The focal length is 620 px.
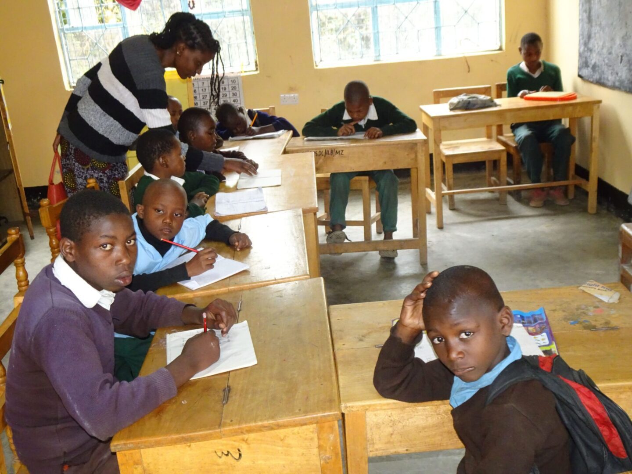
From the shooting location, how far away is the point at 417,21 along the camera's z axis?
5.63 m

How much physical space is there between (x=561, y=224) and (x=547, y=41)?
221 centimetres

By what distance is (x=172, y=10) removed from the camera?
557 cm

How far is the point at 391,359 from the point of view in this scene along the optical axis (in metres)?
1.32

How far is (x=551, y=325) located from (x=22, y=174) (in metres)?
5.58

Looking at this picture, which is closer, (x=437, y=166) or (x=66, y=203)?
(x=66, y=203)

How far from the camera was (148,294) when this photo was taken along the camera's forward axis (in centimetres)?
168

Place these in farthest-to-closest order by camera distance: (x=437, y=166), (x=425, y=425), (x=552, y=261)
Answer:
(x=437, y=166) → (x=552, y=261) → (x=425, y=425)

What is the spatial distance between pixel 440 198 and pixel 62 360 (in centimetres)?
359

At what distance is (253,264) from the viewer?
6.51ft

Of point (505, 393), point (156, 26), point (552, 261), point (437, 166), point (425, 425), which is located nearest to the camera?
point (505, 393)

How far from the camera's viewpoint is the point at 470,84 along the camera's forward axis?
18.9ft

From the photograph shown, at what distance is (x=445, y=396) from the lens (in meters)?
1.33

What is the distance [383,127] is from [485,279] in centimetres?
292

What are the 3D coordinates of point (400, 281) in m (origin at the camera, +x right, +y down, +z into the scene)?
(0.50, 0.27, 3.68)

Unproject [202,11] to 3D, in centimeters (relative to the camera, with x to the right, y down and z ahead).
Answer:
(-103, -204, 559)

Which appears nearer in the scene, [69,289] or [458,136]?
[69,289]

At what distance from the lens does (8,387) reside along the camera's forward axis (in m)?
1.36

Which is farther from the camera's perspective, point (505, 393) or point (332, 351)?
point (332, 351)

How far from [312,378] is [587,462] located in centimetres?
54

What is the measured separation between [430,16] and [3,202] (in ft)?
13.6

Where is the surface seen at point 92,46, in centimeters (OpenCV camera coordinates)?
(-205, -175, 566)

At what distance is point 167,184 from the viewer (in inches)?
83.1
